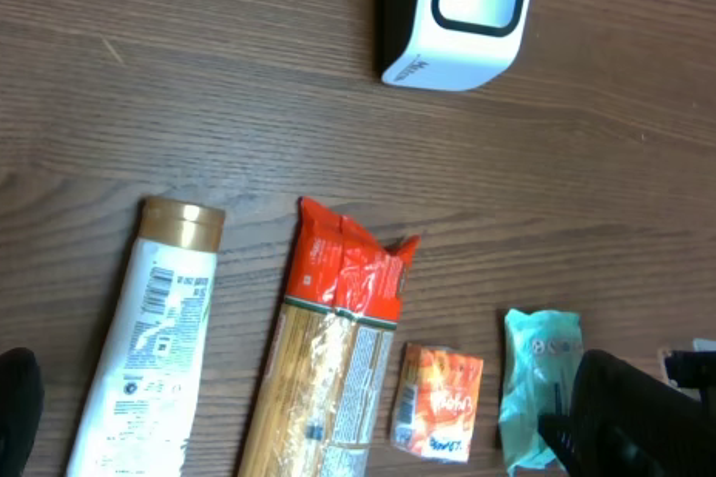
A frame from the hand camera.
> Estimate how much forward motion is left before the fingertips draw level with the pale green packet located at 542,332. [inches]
10.0
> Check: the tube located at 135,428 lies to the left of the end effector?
yes
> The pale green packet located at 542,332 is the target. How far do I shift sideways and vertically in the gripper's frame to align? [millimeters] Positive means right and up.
[+202, -209]
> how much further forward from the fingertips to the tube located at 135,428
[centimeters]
12.8
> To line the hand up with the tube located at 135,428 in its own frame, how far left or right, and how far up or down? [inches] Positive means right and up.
[-3.7, -6.7]
